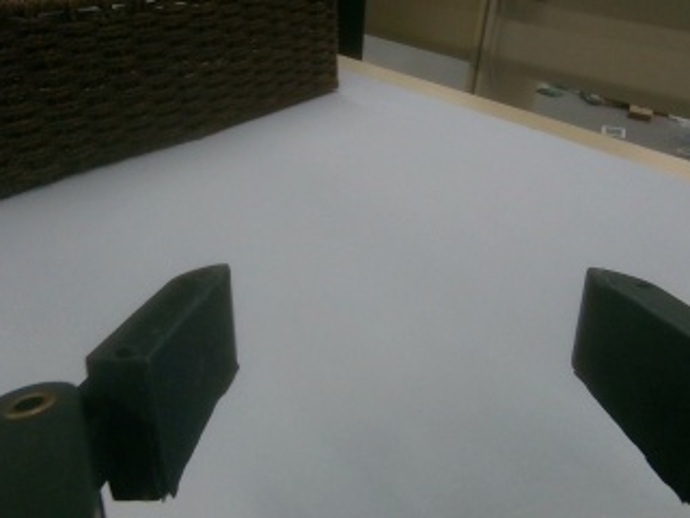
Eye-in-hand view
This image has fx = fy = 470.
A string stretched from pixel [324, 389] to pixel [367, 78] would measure forty-four centimetres.
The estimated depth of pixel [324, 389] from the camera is twenty-two centimetres.
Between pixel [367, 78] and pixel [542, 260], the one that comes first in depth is pixel [542, 260].
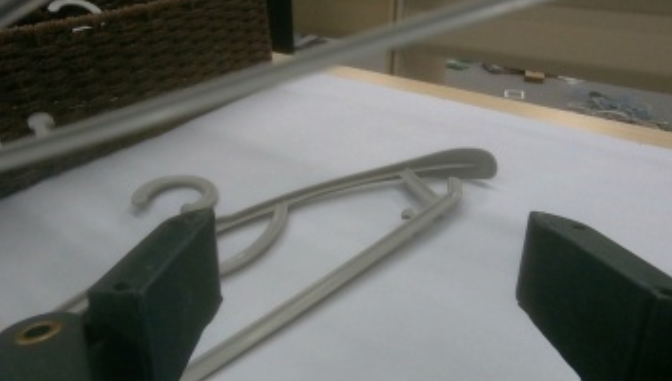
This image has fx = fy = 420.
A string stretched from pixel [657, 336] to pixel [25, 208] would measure forty centimetres.
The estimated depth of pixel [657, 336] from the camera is seven centimetres.
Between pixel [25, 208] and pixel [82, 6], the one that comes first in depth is pixel [25, 208].
